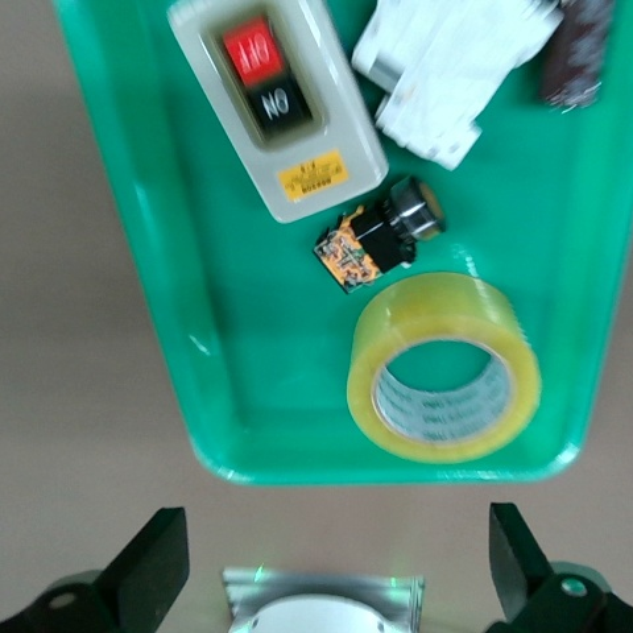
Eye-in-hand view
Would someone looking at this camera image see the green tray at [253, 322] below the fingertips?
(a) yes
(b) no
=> b
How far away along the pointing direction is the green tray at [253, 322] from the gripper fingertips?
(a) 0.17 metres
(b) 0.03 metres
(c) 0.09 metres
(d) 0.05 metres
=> a
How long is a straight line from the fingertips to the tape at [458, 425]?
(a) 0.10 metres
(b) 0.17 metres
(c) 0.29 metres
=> b
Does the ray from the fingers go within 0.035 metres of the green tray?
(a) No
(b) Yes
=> a
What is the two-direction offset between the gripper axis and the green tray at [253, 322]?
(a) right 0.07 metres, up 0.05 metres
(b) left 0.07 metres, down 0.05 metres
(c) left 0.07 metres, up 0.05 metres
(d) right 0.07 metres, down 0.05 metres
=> c
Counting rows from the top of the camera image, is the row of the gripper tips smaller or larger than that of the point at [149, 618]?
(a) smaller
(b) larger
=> a
